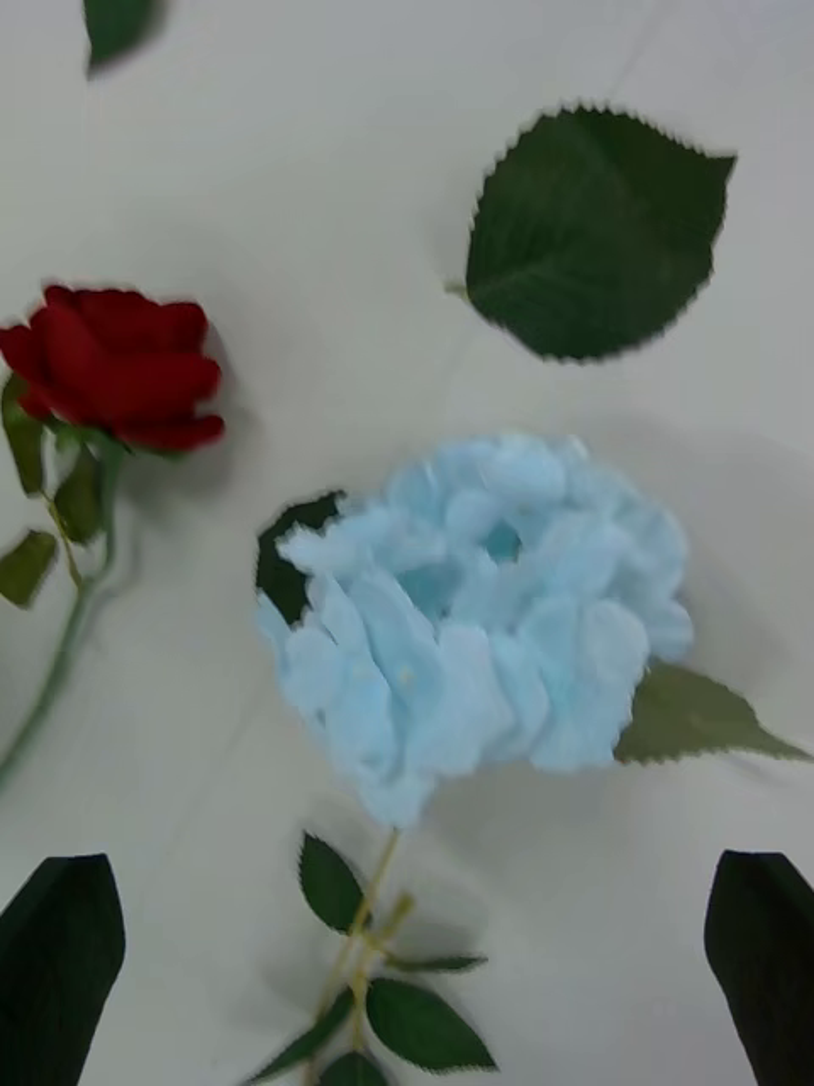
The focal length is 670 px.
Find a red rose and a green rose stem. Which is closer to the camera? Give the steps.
Red rose: at (131, 367), depth ≈ 26.9 cm
Green rose stem: at (111, 459), depth ≈ 32.6 cm
Comparison: 26.9 < 32.6
Answer: red rose
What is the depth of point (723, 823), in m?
0.25
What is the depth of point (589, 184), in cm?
25.3
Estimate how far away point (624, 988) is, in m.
0.26
